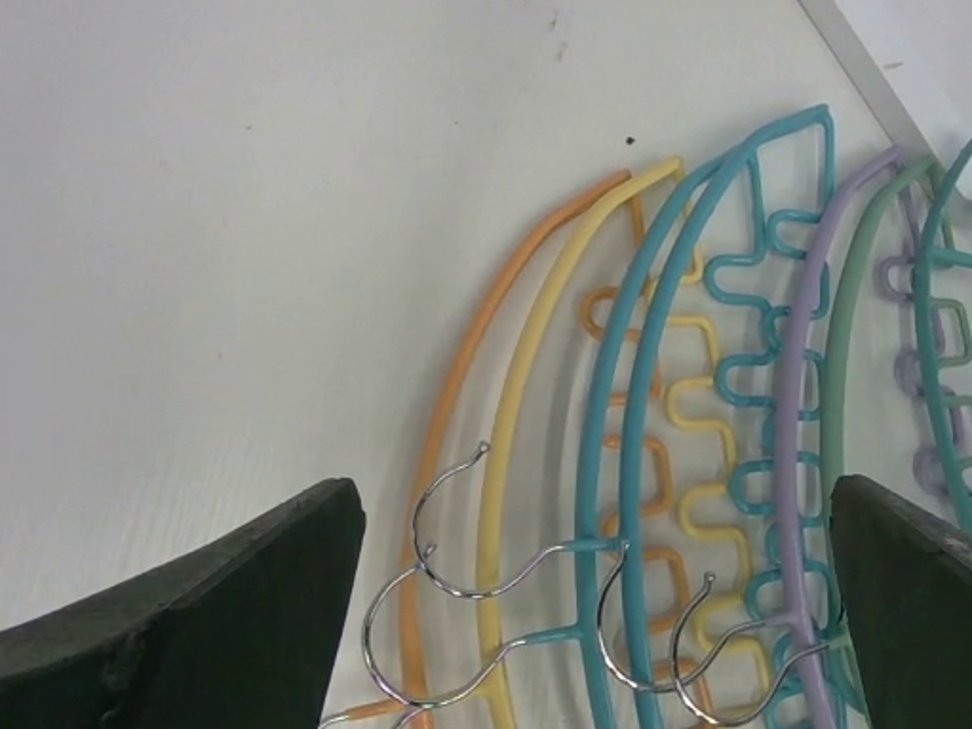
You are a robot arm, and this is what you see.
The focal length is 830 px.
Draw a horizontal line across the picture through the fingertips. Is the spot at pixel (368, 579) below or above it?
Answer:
The spot at pixel (368, 579) appears below the fingertips in the picture.
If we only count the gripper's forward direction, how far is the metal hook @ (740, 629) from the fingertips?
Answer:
Still 6.2 centimeters.
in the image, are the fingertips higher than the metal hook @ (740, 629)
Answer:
Yes.
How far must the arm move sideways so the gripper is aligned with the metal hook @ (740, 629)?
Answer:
6.0 centimeters to the right, more or less.
